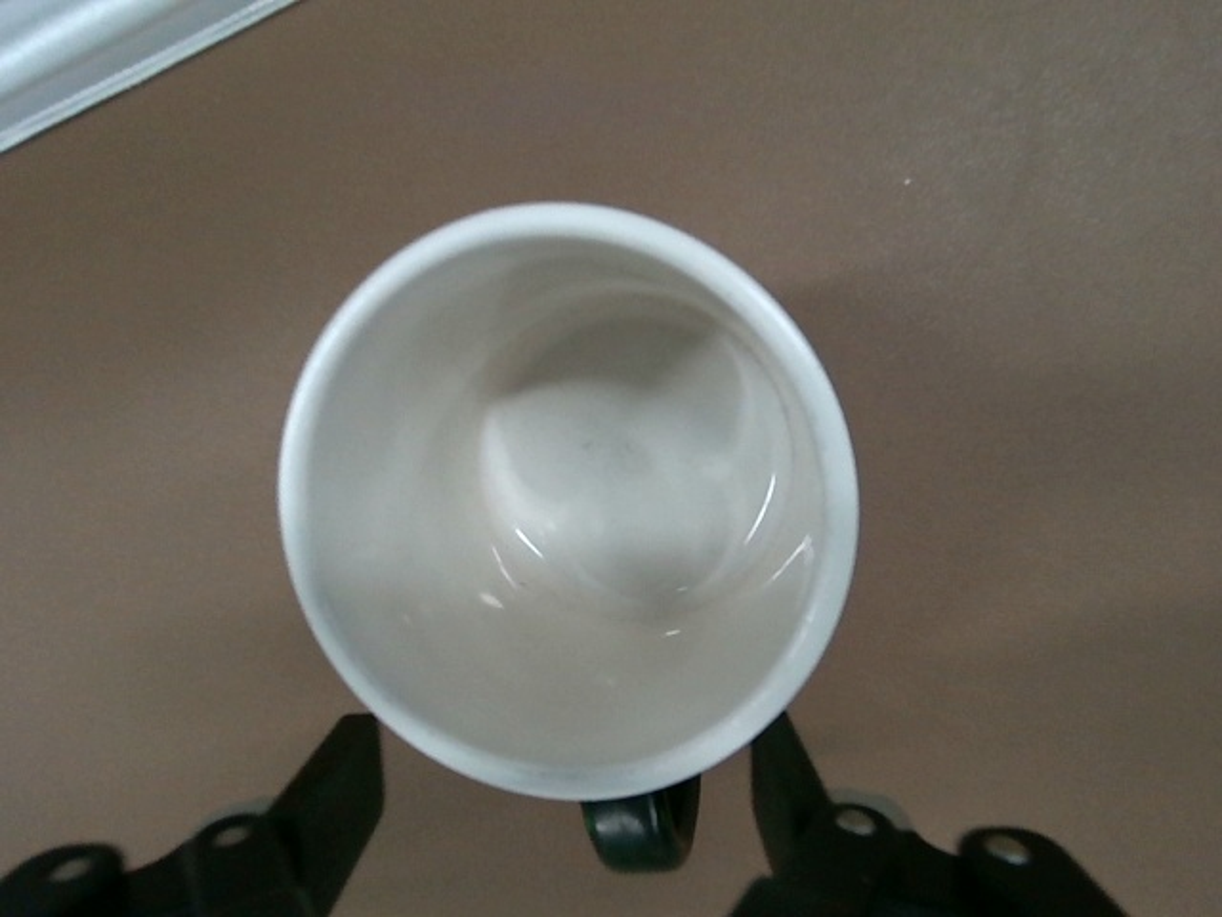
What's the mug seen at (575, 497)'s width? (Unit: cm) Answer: ~9.5 centimetres
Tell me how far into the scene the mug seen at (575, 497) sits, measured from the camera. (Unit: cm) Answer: ~20.1 centimetres
